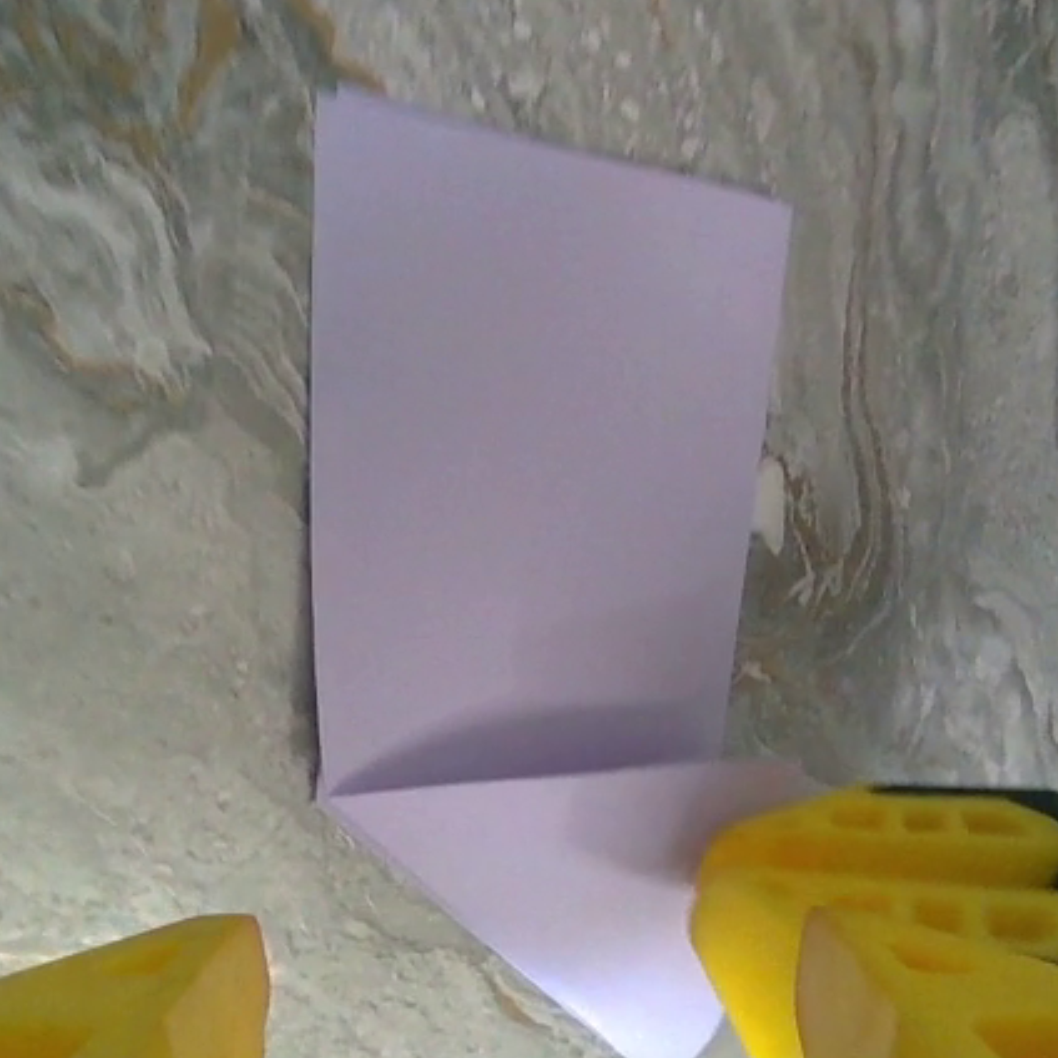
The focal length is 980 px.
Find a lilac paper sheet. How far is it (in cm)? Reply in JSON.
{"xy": [547, 320], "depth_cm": 15.9}
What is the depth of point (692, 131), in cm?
17.1
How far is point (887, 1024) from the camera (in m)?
0.072
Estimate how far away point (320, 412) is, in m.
0.138
